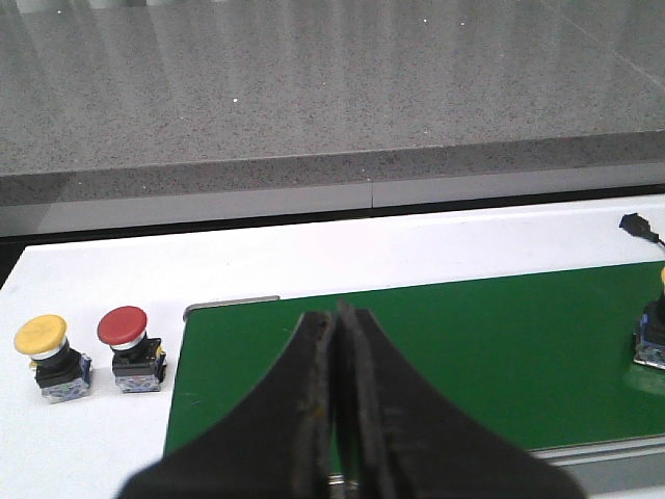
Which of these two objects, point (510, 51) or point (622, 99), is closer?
point (622, 99)

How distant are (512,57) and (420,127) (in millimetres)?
255

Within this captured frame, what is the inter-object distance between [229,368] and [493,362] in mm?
193

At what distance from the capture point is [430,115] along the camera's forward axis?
616mm

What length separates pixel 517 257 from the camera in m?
0.556

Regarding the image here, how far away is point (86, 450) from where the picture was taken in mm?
407

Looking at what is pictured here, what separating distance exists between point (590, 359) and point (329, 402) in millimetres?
344

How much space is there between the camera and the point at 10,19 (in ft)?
3.309

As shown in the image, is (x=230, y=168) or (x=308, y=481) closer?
(x=308, y=481)

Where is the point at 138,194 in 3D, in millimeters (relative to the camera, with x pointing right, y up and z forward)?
(-221, 36, 582)

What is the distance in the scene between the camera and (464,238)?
584 millimetres

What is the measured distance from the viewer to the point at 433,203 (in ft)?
2.061

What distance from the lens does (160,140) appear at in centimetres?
59.8

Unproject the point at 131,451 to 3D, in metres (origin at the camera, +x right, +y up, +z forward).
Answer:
(-0.159, -0.178, 0.405)

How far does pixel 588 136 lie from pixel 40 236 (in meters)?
0.644

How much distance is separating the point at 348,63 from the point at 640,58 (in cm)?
41.0

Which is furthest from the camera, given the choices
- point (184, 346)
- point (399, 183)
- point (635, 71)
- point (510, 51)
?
point (510, 51)

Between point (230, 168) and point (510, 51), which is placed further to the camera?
point (510, 51)

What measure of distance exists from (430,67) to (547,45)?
194mm

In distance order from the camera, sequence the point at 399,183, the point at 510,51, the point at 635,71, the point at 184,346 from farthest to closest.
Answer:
the point at 510,51 > the point at 635,71 > the point at 399,183 > the point at 184,346

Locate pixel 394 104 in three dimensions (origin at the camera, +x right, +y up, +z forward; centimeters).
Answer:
(7.7, 15.4, 64.6)

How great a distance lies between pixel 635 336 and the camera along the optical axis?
1.216ft

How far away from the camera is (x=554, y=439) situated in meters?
0.324
